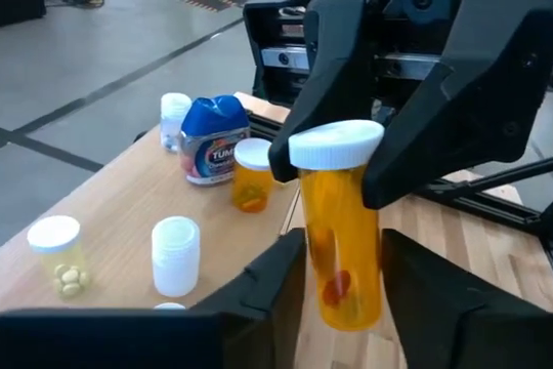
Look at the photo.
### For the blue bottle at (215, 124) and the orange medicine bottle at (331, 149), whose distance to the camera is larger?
the blue bottle

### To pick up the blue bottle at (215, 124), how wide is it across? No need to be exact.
0.06 m

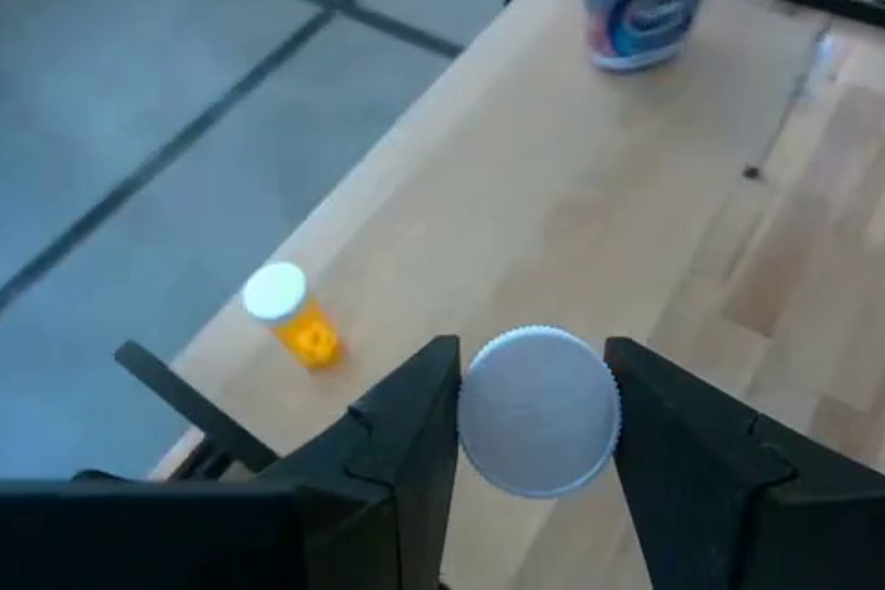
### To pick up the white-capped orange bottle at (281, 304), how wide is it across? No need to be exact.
0.02 m

